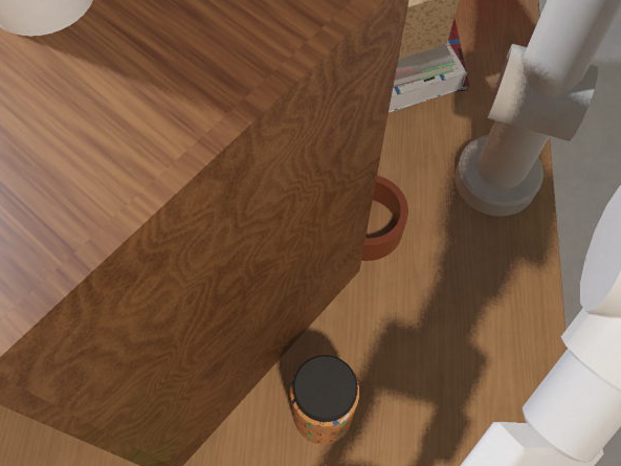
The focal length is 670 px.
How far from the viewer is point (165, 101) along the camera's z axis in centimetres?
34.8

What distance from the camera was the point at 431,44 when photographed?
2.832ft

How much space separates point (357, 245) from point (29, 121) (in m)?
0.426

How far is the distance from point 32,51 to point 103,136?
7.1 centimetres

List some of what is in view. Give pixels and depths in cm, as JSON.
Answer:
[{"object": "jar", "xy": [324, 398], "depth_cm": 59.5}]

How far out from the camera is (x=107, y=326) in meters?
0.356

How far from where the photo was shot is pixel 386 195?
82.1cm

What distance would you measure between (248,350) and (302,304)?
83mm

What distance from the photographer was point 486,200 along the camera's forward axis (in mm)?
814

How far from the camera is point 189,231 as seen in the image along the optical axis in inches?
14.31

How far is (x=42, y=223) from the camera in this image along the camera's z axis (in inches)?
12.54

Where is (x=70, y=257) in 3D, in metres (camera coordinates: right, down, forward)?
(-0.112, 0.011, 0.311)

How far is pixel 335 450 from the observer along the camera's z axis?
2.373 feet

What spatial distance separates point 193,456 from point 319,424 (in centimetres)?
19.1

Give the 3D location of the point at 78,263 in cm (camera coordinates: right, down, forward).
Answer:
(-10.8, 1.4, 30.9)
